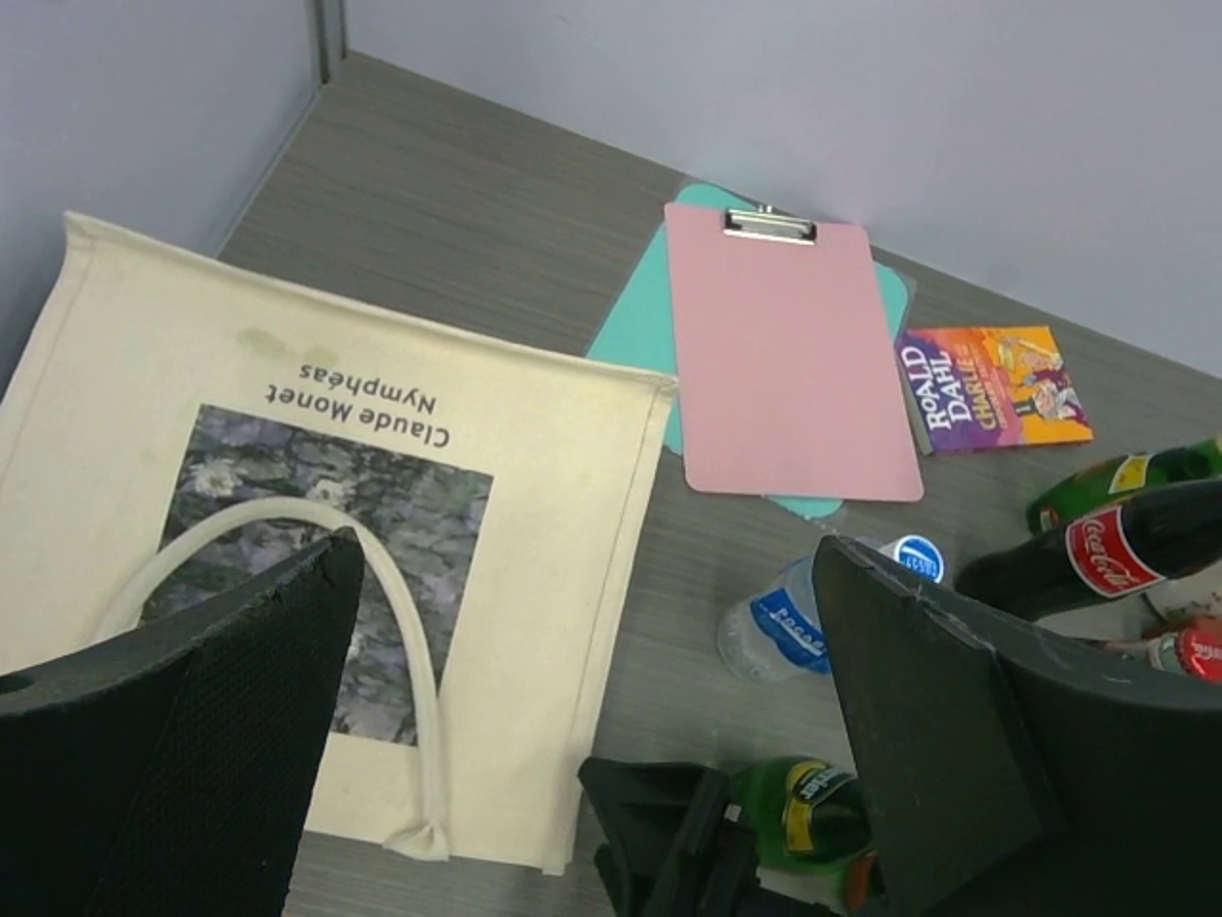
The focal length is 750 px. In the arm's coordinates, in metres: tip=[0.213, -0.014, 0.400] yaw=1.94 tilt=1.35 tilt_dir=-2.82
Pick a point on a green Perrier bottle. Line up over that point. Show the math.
Green Perrier bottle: at (804, 803)
Going straight down, the gripper lands at: (464, 745)
Gap right in the image ≈ 0.182 m
Gap up in the image ≈ -0.034 m
Image right, in the arm's axes = (cos(yaw), sin(yaw)) = (cos(1.94), sin(1.94)) = (-0.361, 0.933)
Image up, in the arm's axes = (-sin(yaw), cos(yaw)) = (-0.933, -0.361)
Move = gap right × image right + gap up × image up = 0.182 × (-0.361, 0.933) + (-0.034) × (-0.933, -0.361) = (-0.034, 0.182) m
Goal = tip + move = (0.213, -0.014) + (-0.034, 0.182) = (0.179, 0.168) m
Length of the move = √((-0.034)² + 0.182²) = 0.185 m
Lined up to begin with (within 0.02 m)? 0.185 ≥ 0.02, so no
